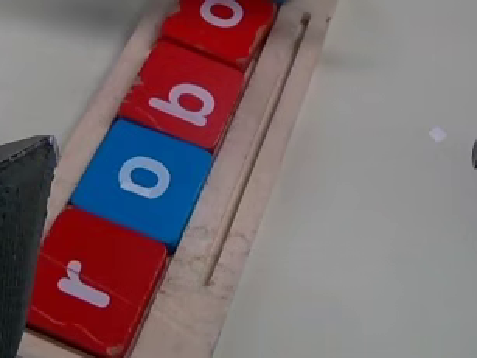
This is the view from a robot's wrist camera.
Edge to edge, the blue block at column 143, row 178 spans 3.0 cm.
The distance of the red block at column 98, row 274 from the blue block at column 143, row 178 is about 2.9 cm.
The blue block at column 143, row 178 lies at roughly 16.4 cm from the camera.
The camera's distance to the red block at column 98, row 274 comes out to 14.8 cm.
